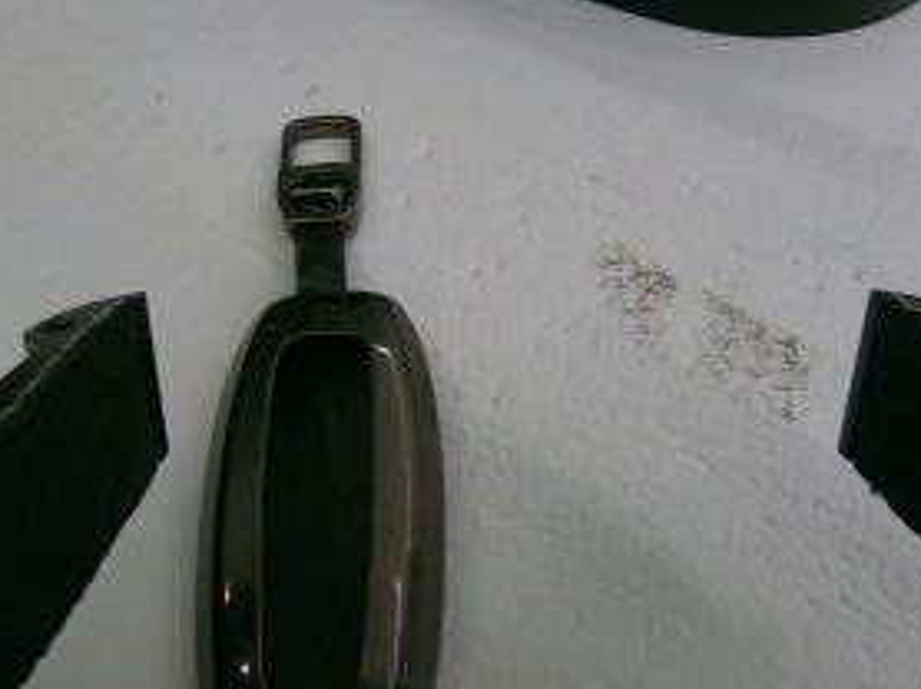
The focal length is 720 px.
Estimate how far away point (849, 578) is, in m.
0.124
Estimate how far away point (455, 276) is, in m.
0.166
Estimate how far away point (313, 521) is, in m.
0.121
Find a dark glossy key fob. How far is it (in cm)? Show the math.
Location: (323, 472)
Endpoints: (223, 402), (435, 402)
Size in pixels = 435 - 223 = 212 px
Actual size ~ 3.8 cm
Depth = focal length * actual size / size in pixels = 720 * 3.8 / 212 = 12.9 cm
